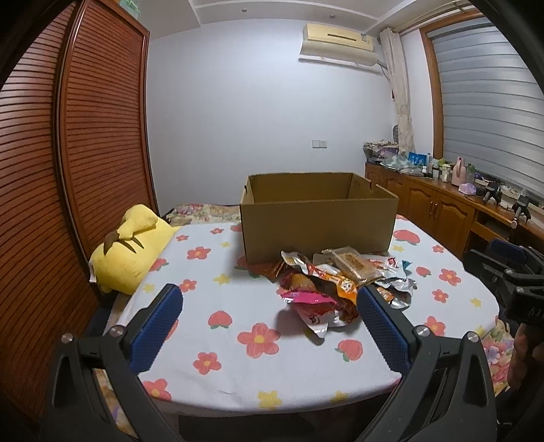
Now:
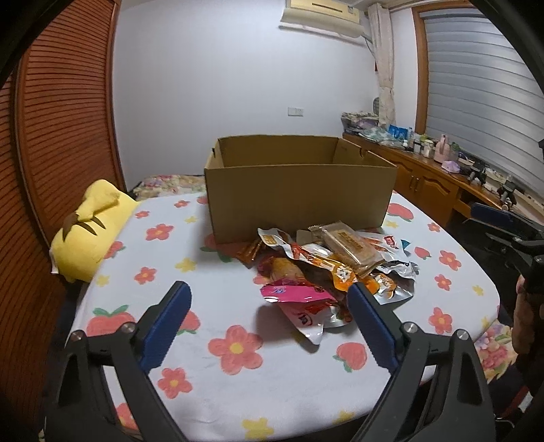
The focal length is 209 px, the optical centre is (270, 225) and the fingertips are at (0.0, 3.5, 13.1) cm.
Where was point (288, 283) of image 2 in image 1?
[302, 290]
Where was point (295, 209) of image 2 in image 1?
[313, 236]
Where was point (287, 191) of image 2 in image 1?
[304, 222]
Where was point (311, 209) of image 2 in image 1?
[326, 236]
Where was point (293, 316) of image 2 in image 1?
[305, 317]
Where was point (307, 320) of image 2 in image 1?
[315, 320]
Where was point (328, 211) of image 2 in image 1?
[340, 237]
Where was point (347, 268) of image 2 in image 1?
[350, 282]
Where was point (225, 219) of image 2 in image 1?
[256, 245]
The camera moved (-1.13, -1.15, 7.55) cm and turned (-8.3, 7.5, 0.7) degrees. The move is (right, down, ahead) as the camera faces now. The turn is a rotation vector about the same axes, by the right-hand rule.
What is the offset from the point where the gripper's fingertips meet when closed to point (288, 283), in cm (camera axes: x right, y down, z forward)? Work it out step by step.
Match in image 1: (302, 290)
Lens distortion: too large to triangulate
Estimated depth ≈ 21.8 cm
Right of the camera ≈ 1.9 cm
Down from the camera ≈ 6.2 cm
From the fingertips = (right, down, depth) - fingertips = (1.9, 6.2, 21.8) - (0.0, 3.5, 13.1) = (1.9, 2.7, 8.7) cm
Would closing now pinch that exact spot? no
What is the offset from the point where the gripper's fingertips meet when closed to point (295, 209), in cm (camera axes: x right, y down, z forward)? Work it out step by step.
Match in image 1: (313, 236)
Lens distortion: too large to triangulate
Estimated depth ≈ 30.5 cm
Right of the camera = (x - centre x) * depth / focal length = (295 - 270) * 30.5 / 209 = 3.6 cm
Down from the camera = (y - centre y) * depth / focal length = (209 - 225) * 30.5 / 209 = -2.3 cm
From the fingertips = (right, down, depth) - fingertips = (3.6, -2.3, 30.5) - (0.0, 3.5, 13.1) = (3.6, -5.8, 17.4) cm
Would closing now pinch that exact spot? no
